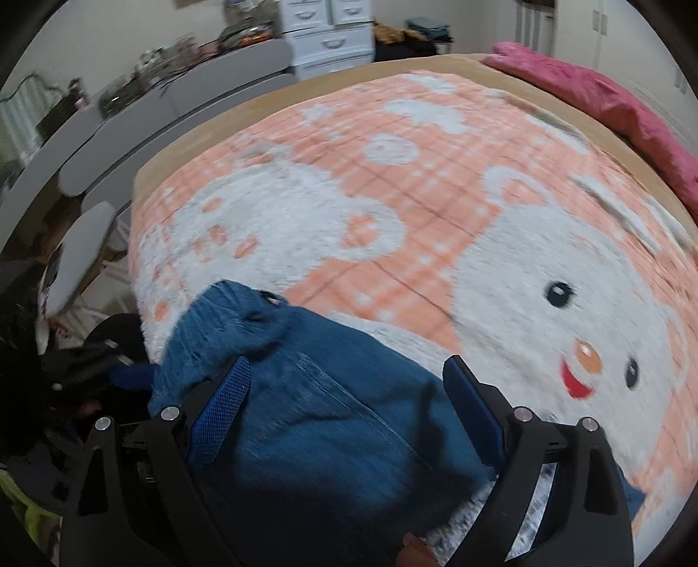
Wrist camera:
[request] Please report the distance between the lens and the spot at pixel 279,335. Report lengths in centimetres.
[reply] 12.3 cm.
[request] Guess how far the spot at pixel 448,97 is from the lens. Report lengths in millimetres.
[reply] 371 mm.
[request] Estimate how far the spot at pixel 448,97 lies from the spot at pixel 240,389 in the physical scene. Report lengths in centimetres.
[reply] 52.6 cm.
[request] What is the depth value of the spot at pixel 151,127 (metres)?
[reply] 0.732 m.
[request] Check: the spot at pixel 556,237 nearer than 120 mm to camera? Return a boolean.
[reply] False
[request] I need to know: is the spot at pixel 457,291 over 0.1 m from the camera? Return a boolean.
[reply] True
